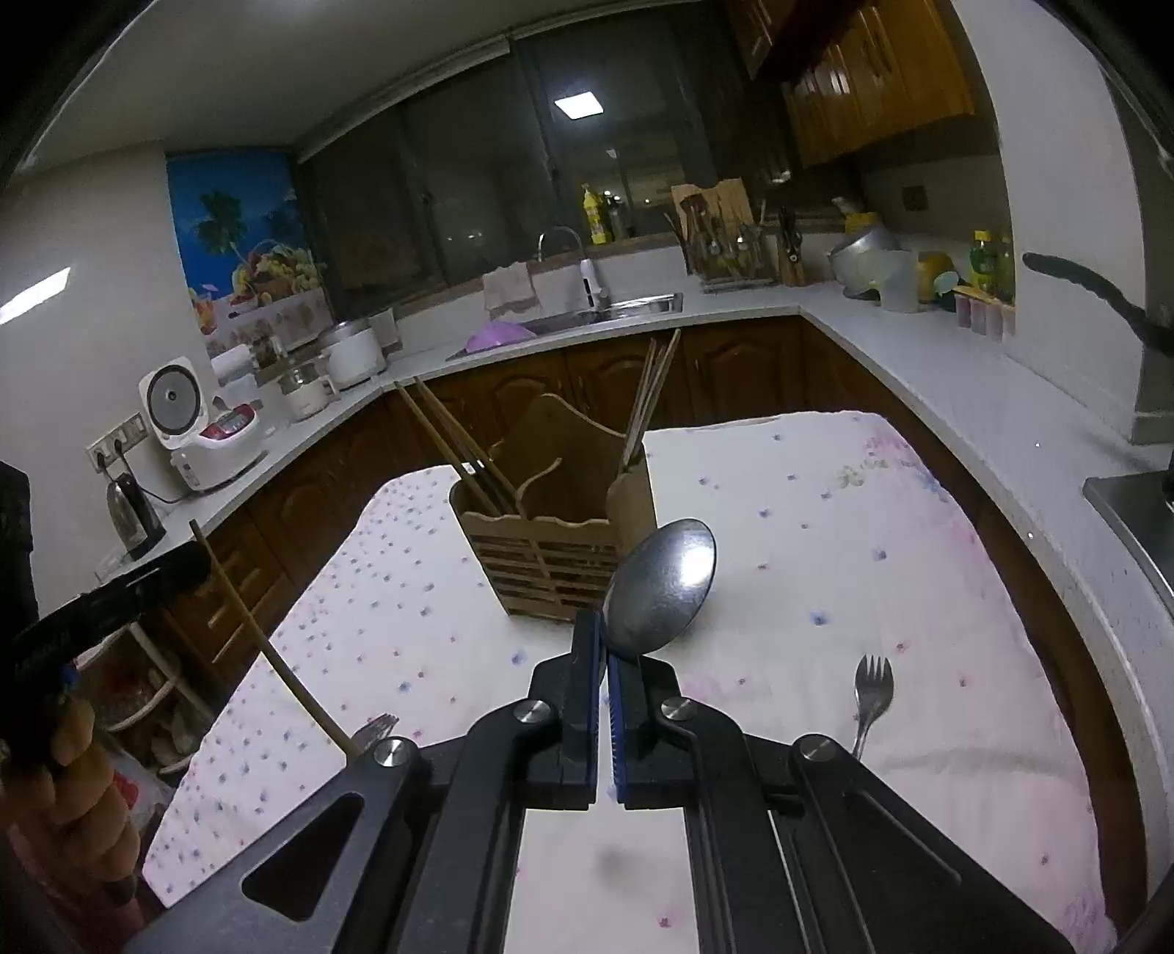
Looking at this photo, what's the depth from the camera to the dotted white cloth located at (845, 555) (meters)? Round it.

Approximately 0.37 m.

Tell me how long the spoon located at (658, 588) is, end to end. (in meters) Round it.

Approximately 0.04 m.

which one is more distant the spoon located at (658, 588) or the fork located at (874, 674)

The fork.

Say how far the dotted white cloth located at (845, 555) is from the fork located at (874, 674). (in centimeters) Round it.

Approximately 13 cm.

